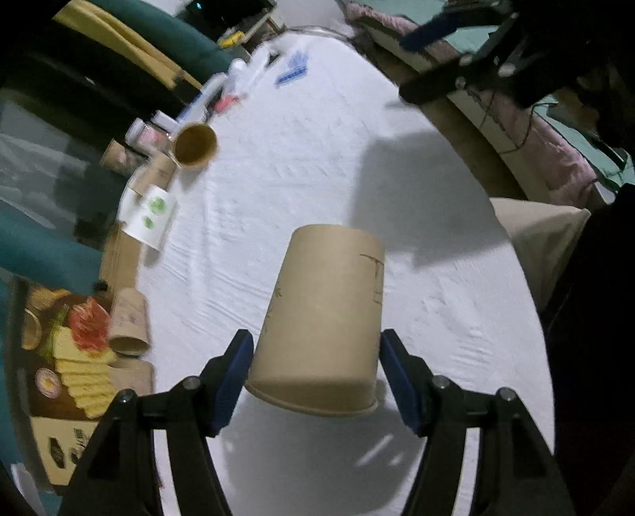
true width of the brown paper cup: 5.4 cm.
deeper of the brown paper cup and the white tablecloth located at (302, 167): The white tablecloth.
